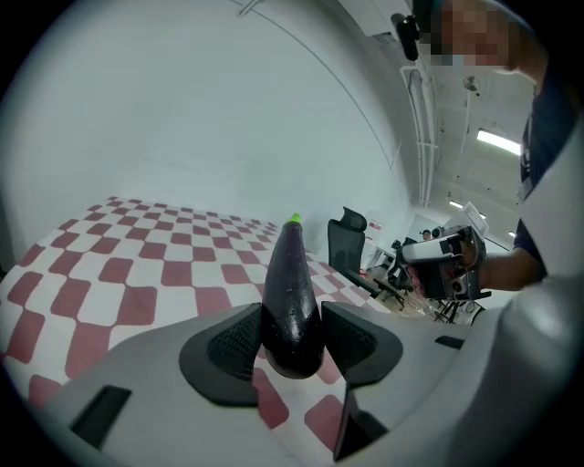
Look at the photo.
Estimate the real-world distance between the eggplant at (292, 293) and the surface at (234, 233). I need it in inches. roughly 21.3 inches
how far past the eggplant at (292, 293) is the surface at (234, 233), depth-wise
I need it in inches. roughly 18.8 inches
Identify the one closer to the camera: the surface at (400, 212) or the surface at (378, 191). the surface at (378, 191)
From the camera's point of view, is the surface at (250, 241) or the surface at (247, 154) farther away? the surface at (247, 154)
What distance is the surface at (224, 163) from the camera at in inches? roughly 26.1 inches
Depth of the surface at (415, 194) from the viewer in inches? roughly 143.0 inches
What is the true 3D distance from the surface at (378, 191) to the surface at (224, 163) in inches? roughly 82.6 inches
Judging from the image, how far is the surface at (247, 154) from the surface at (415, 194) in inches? roughly 214.0 inches
